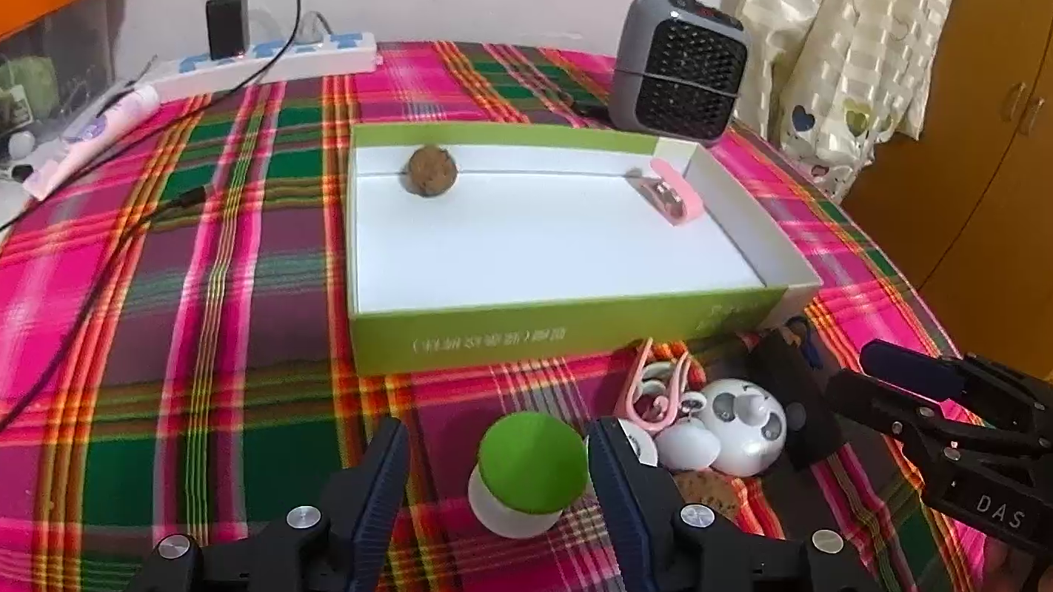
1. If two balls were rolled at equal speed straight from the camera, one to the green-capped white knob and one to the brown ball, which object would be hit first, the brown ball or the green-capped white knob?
The green-capped white knob.
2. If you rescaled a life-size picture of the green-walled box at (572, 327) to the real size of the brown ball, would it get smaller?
Yes.
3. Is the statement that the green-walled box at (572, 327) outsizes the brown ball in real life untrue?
No.
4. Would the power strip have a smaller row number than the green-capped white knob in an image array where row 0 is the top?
Yes.
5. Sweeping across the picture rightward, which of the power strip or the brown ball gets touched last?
The brown ball.
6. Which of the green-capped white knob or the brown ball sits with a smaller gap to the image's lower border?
The green-capped white knob.
